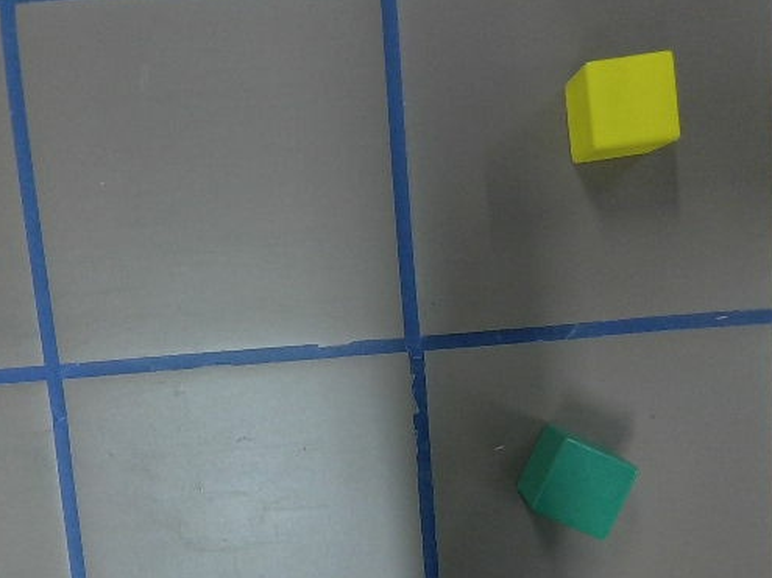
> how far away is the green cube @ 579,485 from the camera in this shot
~435 millimetres
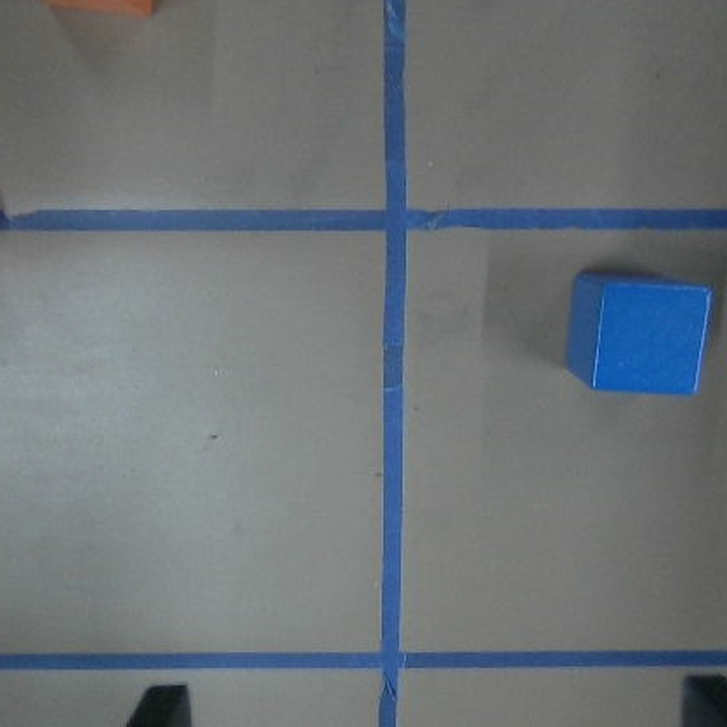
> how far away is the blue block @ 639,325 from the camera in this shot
~362 millimetres
